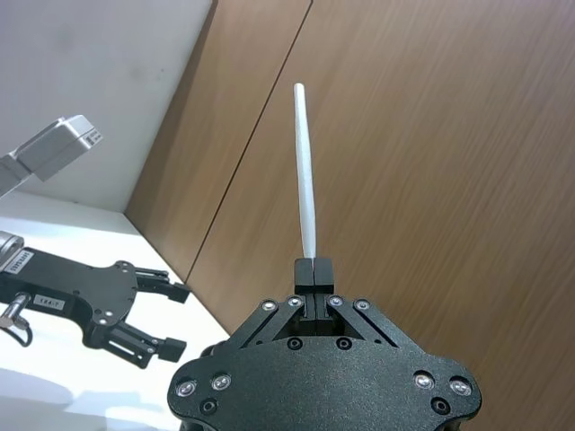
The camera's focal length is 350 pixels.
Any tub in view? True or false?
False.
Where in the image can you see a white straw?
column 305, row 179
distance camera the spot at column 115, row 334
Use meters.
0.280
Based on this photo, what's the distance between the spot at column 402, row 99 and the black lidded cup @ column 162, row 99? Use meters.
Not in view.
